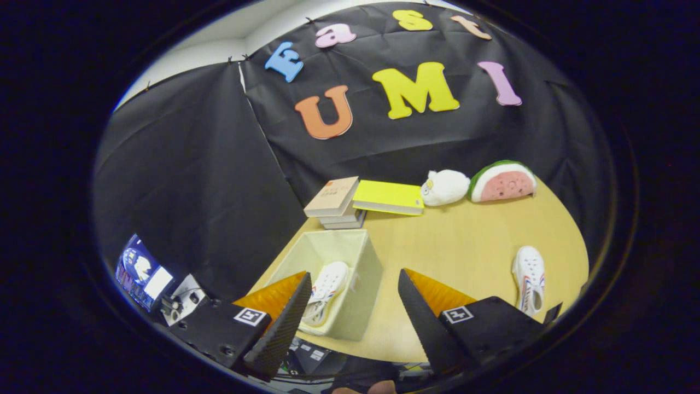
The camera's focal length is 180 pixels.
[request] If columns are counted from the image's left edge, is the watermelon-slice plush at (x=503, y=181)'s column number minus the yellow book's negative or positive?
[reply] positive
[request] If you read the photo like a line of English text, does the watermelon-slice plush at (x=503, y=181) come after or before the middle?
[reply] after
